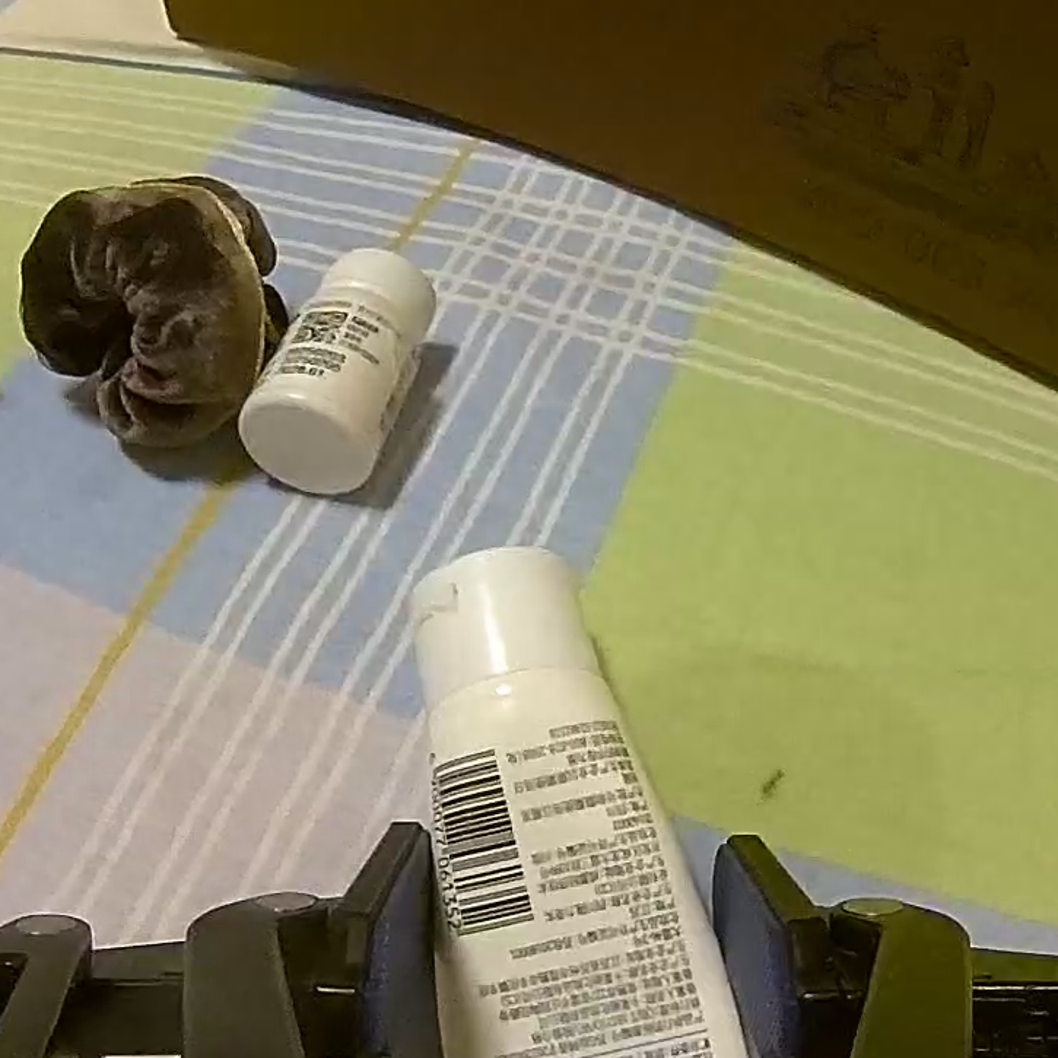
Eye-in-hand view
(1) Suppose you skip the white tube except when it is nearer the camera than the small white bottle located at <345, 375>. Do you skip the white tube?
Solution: No.
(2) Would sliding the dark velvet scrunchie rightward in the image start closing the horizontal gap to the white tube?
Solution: Yes.
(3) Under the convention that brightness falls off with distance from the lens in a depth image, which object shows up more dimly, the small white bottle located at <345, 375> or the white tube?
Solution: The small white bottle.
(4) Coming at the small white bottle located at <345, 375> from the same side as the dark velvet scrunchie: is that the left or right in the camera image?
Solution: Left.
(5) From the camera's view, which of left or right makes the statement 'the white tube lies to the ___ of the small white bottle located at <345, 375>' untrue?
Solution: Left.
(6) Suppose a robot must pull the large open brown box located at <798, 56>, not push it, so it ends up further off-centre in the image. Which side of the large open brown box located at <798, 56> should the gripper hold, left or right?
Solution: Right.
